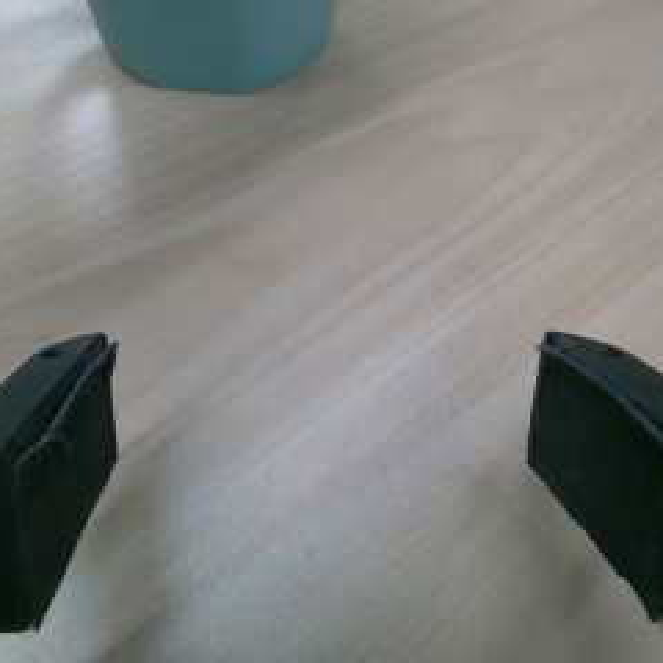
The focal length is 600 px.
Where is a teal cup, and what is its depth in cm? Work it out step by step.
Location: (189, 45)
Opposite edges: (106, 46), (324, 46)
Apparent size = 324 - 106 = 218 px
True size ≈ 6.3 cm
Depth = focal length × true size / apparent size = 600 × 6.3 / 218 = 17.3 cm
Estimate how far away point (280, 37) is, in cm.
16.2
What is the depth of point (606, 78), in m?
0.177
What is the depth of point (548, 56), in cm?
18.3
